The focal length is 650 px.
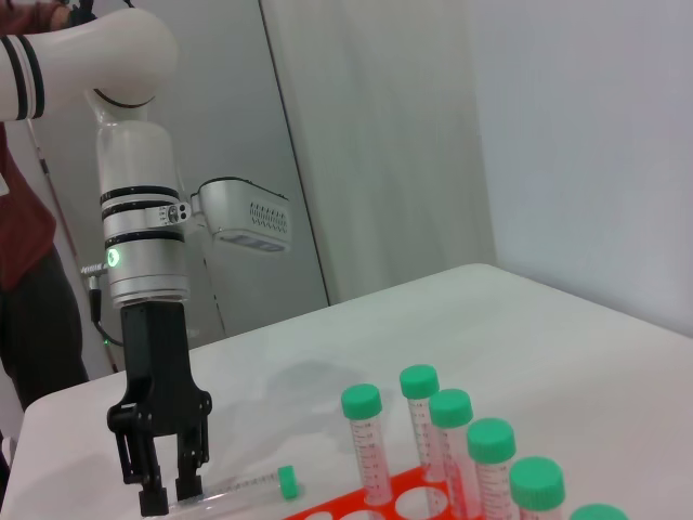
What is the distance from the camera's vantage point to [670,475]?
45.2cm

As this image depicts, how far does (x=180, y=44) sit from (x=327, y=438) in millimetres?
1441

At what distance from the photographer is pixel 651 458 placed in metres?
0.472

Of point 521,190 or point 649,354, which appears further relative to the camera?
point 521,190

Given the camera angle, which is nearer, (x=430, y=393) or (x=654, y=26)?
(x=430, y=393)

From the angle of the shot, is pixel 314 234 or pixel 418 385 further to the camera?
pixel 314 234

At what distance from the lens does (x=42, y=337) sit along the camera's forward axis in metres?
1.345

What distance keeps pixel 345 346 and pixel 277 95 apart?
129.3 centimetres

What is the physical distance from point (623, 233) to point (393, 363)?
10.64 inches

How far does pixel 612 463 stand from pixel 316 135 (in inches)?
55.89

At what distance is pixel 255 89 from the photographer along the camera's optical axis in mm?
1856

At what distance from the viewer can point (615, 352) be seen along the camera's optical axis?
628 mm

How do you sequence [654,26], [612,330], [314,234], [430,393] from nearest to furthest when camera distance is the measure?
[430,393] → [654,26] → [612,330] → [314,234]

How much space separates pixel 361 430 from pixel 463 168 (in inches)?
36.45

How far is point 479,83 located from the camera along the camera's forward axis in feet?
2.701

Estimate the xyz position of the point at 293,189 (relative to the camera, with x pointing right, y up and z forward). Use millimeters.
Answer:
(-181, 223, 1985)

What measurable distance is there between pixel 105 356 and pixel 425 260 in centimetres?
111.9

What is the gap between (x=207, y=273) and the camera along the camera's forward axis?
6.331 ft

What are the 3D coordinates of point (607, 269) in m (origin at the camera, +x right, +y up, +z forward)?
(0.274, -0.007, 0.711)

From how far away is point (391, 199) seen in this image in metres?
1.519

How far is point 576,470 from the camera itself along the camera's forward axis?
0.474m

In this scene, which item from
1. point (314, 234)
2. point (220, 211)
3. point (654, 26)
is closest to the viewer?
point (220, 211)

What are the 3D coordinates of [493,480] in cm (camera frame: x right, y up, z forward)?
(6.3, -9.9, 29.9)
